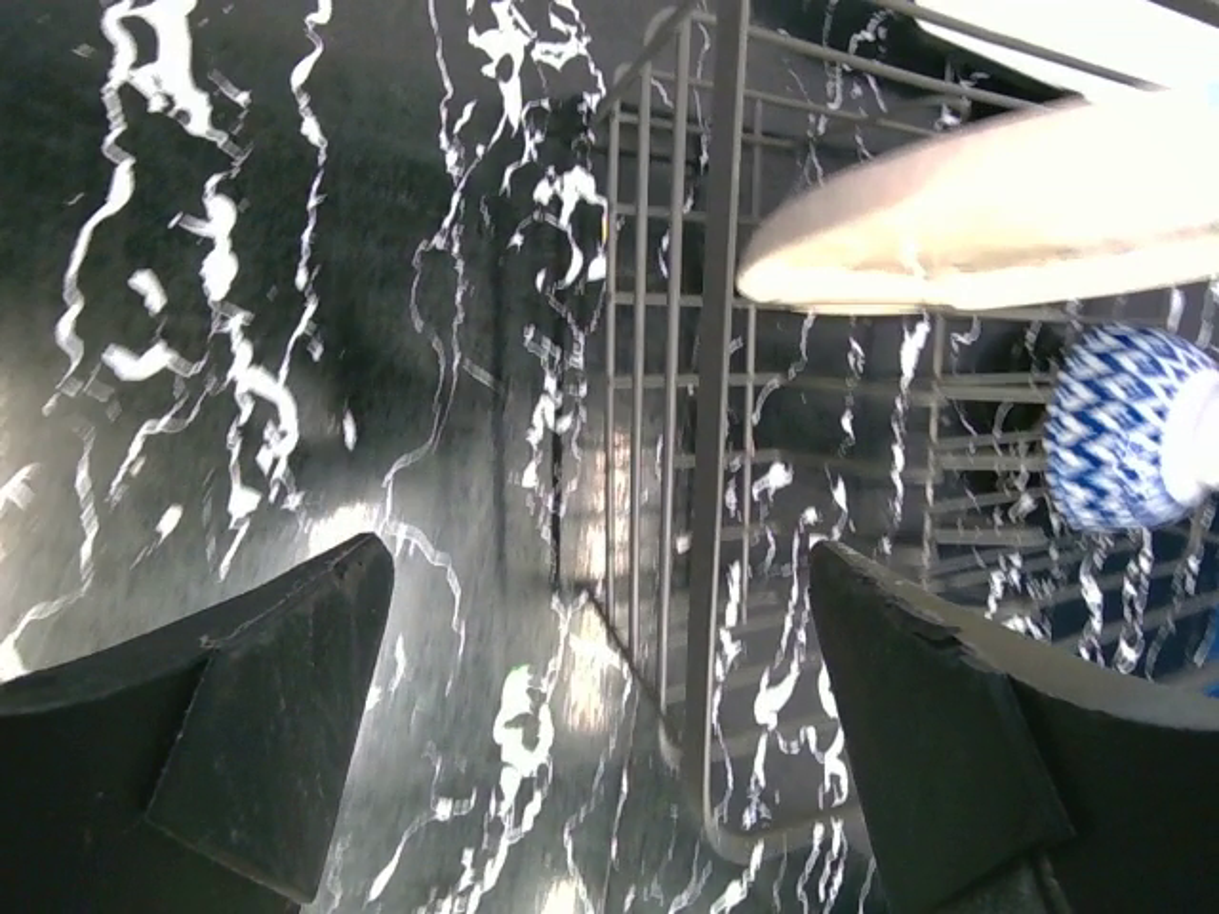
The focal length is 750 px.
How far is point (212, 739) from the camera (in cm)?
8.1
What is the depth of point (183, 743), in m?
0.07
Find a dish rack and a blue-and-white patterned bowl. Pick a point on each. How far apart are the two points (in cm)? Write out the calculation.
Dish rack: pixel (882, 437), depth ≈ 36.2 cm
Blue-and-white patterned bowl: pixel (1136, 391), depth ≈ 35.9 cm
Gap in the image plane ≈ 12.6 cm
Depth gap = 36.2 − 35.9 = 0.3 cm
Distance = √(gap in the image plane² + depth gap²) = √(12.6² + 0.3²) = 12.6 cm
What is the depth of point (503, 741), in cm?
29.0
